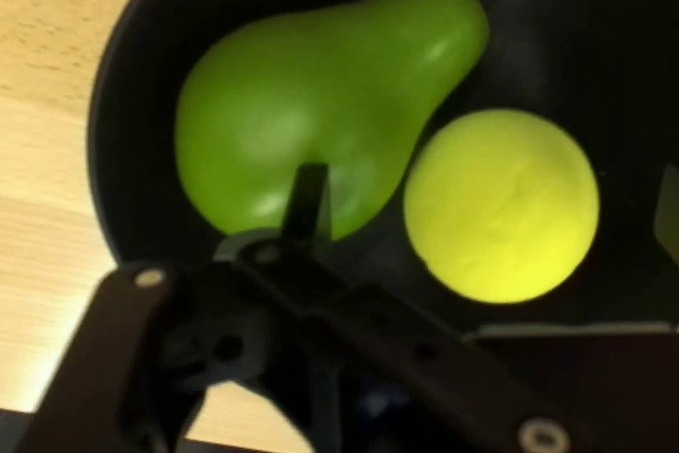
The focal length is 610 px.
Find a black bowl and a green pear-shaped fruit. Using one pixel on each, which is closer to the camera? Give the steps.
Black bowl: at (625, 54), depth ~ 17.7 cm
Green pear-shaped fruit: at (321, 84), depth ~ 14.4 cm
Depths: 14.4 < 17.7
Closer: green pear-shaped fruit
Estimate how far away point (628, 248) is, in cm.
19.3
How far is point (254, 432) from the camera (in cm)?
29.9
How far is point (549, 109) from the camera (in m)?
0.20
